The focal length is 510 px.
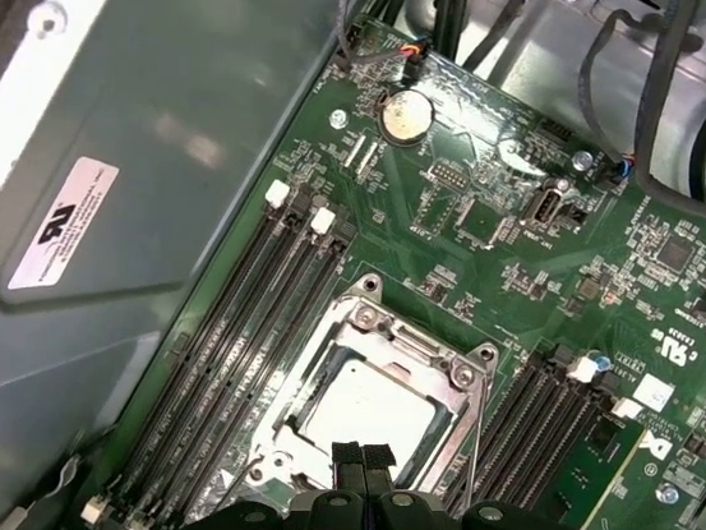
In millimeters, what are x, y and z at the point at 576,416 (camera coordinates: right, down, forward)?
(90, 61, 205)

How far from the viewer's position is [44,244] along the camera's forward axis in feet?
0.32

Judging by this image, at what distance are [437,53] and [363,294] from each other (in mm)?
104

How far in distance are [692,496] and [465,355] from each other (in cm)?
11.0

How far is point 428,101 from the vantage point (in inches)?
8.02

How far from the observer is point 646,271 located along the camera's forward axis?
210mm

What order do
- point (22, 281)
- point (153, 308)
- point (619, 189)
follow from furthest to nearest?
point (619, 189)
point (153, 308)
point (22, 281)

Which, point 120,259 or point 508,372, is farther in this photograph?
point 508,372

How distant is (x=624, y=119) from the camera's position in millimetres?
222

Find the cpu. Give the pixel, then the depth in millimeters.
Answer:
(364, 404), 203 millimeters

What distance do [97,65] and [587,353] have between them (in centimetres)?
20.0

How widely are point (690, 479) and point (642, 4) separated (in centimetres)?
19.8

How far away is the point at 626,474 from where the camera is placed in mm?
211

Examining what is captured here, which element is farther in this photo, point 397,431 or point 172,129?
point 397,431

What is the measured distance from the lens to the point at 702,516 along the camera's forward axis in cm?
20.8

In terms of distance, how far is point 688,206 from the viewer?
0.20 m

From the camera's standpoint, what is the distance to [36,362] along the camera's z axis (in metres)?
0.12

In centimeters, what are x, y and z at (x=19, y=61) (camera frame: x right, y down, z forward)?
(-4.3, -2.6, 6.2)
